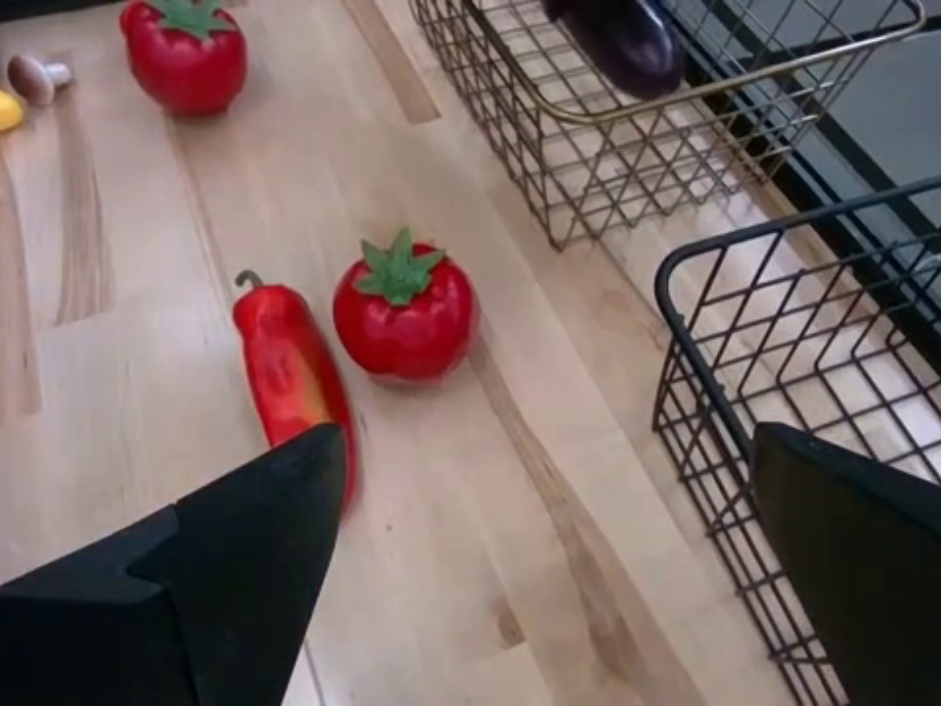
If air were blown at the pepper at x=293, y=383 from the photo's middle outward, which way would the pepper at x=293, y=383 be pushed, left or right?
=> left
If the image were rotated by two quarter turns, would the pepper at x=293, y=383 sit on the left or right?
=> right
